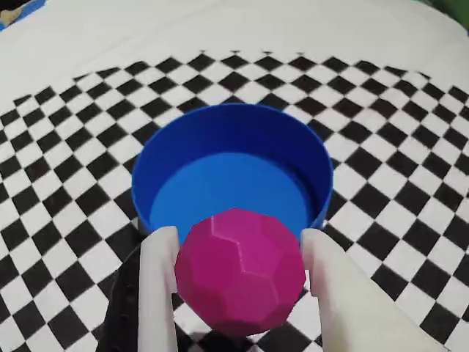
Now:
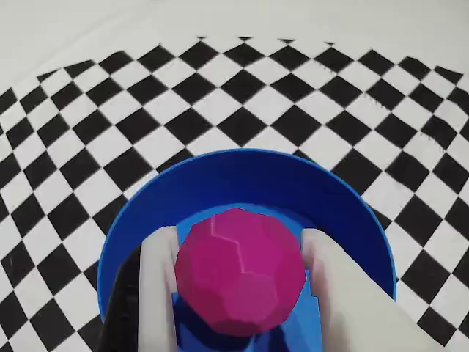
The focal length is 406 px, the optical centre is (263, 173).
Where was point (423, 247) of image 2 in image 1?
[367, 180]
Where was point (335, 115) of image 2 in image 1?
[301, 99]
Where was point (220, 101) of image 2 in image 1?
[217, 92]
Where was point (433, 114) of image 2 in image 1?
[379, 97]
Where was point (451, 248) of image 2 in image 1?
[392, 183]
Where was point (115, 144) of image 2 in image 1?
[140, 120]
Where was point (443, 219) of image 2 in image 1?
[383, 162]
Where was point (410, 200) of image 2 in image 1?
[356, 150]
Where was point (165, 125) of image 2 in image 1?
[177, 107]
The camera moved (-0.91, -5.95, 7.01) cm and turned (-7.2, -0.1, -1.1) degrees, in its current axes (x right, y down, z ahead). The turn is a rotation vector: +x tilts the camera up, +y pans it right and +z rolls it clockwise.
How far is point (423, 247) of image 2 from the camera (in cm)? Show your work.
In image 1: (367, 180)
Lens distortion: too large to triangulate
Estimated depth: about 17.3 cm
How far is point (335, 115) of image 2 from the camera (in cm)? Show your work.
In image 1: (301, 99)
Lens distortion: small
With the camera's turn undone = (301, 99) rotated by (7.2, 0.1, 1.1) degrees = (305, 46)
Disparity in y = 46 - 115 = -69 px
Pixels from centre = 46 - 173 = -127 px
Depth = (focal length * move down - pixels from centre * move ahead) / disparity = (406 * (-5.95) - (-127) * 7.01) / (-69) = (-2415.7 - (-890.27)) / (-69) = -1525.43 / (-69) = 22.1 cm
